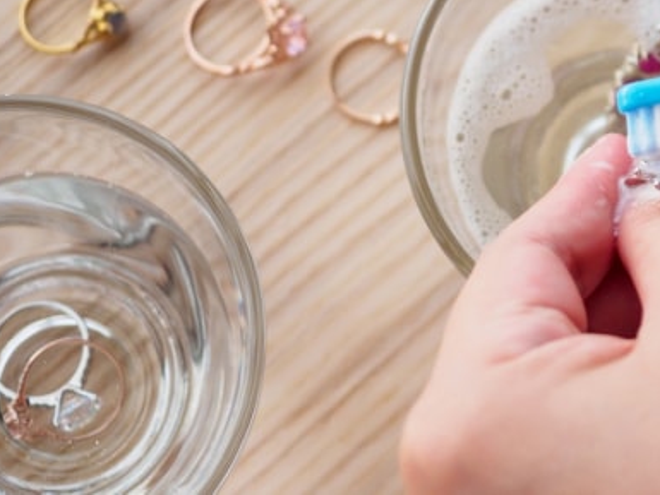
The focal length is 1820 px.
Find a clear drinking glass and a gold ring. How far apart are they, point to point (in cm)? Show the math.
Clear drinking glass: at (594, 16), depth ~ 39.7 cm
Gold ring: at (275, 35), depth ~ 39.9 cm
Offset across the image ~ 7.0 cm
Depth offset = 39.9 - 39.7 = 0.2 cm
Total distance = sqrt(offset across the image**2 + depth offset**2) = sqrt(7.0**2 + 0.2**2) = 7.0 cm
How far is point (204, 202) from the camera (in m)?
0.37
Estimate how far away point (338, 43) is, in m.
0.40
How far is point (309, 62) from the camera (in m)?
0.40
